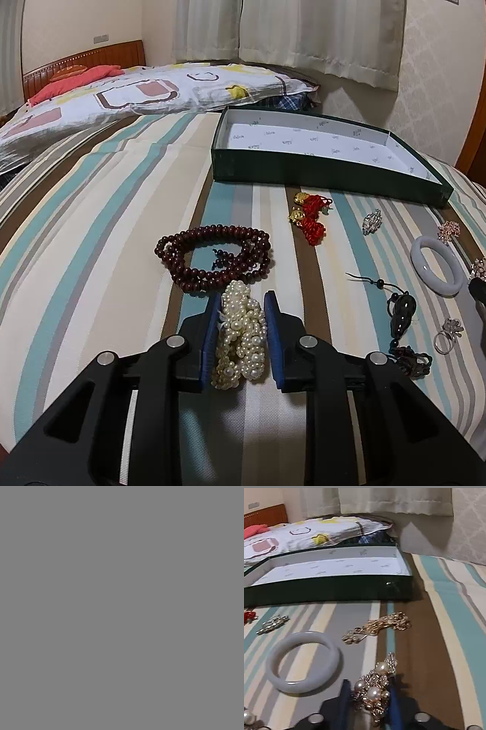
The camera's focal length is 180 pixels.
The camera is separated from the gold pearl flower brooch at pixel column 374, row 692 by 0.102 m.
The distance between the lens and the spot at column 365, row 598 is 0.232 m.
Of the pair the spot at column 258, row 649 and the spot at column 480, row 509, the one farther out is the spot at column 480, row 509.
The straight-line distance between the spot at column 258, row 649 and the gold pearl flower brooch at pixel column 374, row 692 is 0.138 m.
The depth at the spot at column 416, row 722 is 0.066 m.
